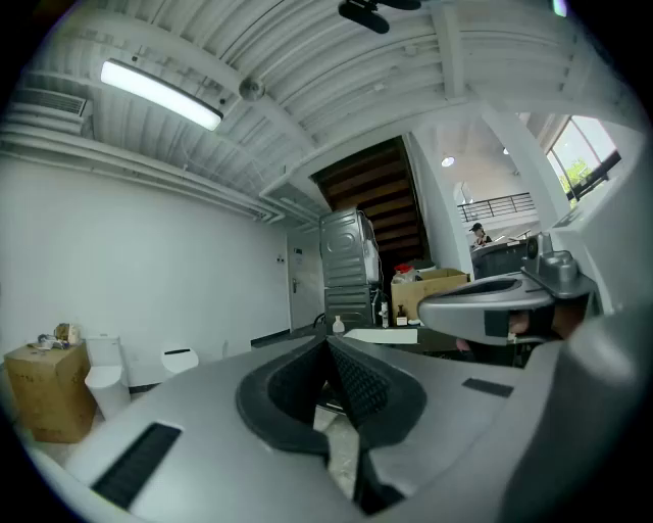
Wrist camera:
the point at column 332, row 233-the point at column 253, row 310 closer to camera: point at column 332, row 233
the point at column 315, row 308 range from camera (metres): 3.75
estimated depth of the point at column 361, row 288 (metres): 1.44
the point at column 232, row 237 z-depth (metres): 2.24
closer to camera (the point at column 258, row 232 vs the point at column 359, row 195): point at column 359, row 195
